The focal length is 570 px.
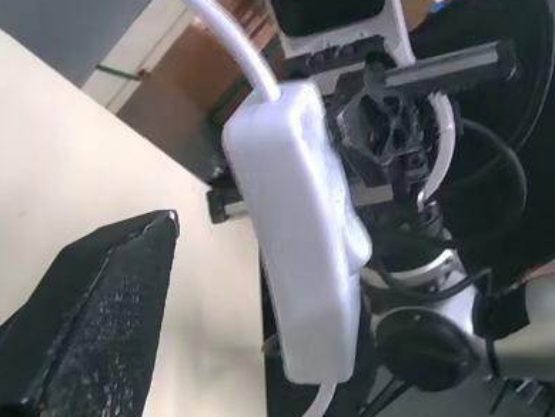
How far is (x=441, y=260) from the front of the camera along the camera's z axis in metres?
0.340

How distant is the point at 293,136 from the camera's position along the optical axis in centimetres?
8.8

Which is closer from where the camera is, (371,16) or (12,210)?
(371,16)

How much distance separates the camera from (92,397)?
0.069m

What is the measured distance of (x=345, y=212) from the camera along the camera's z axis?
10.5 centimetres

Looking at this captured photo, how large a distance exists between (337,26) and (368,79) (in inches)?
1.78

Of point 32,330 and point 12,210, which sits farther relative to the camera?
point 12,210

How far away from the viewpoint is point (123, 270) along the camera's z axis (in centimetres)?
8.0

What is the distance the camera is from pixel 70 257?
8.2 cm

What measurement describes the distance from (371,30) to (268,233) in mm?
126

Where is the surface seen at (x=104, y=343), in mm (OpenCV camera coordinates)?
(-21, 17, 72)

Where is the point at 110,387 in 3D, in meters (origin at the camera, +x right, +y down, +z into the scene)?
(-0.021, 0.023, 0.074)

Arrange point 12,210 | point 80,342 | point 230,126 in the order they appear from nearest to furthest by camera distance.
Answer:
point 80,342 → point 230,126 → point 12,210

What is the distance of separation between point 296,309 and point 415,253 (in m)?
0.240

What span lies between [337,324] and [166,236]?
3.5 centimetres

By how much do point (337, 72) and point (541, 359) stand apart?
0.272m

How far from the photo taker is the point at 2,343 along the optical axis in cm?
6.7

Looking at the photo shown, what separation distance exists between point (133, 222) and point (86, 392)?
0.037 metres

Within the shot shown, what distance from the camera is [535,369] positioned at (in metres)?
0.364

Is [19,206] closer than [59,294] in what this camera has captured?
No

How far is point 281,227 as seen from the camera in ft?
0.309

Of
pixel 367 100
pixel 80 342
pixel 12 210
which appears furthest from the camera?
pixel 12 210

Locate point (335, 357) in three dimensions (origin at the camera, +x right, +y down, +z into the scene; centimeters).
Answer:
(1.1, 2.8, 10.7)
